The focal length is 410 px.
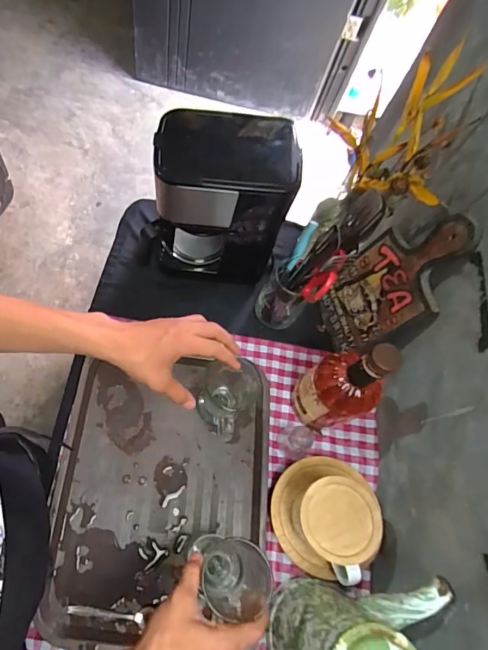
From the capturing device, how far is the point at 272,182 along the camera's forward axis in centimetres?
53.7

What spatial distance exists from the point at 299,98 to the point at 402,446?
5.536 feet

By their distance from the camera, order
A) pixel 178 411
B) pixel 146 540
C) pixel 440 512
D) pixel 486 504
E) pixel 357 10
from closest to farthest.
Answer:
pixel 486 504 < pixel 440 512 < pixel 146 540 < pixel 178 411 < pixel 357 10

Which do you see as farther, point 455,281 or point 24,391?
point 24,391

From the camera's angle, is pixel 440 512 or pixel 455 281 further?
pixel 455 281

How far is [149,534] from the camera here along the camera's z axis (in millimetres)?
571

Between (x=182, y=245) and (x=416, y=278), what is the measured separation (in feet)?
1.179

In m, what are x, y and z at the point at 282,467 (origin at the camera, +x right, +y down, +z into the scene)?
(0.051, 0.216, 0.639)

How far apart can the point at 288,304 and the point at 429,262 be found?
0.197 m

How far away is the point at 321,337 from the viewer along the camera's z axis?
29.68 inches

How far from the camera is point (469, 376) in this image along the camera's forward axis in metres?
0.518

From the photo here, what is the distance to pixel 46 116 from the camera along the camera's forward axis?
5.149 feet

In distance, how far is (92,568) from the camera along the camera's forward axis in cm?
53.4

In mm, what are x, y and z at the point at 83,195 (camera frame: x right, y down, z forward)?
(-624, -494, 1501)

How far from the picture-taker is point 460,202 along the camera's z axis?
605mm

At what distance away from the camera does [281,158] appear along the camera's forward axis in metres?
0.560

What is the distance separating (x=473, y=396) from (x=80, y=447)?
516mm

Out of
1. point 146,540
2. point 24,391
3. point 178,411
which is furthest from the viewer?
point 24,391

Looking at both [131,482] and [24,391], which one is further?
[24,391]

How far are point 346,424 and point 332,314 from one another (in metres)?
0.184

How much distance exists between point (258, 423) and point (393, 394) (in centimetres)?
20.5

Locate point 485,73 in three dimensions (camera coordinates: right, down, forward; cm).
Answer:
(30.3, -32.5, 59.1)

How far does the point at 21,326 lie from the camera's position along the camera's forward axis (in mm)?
358
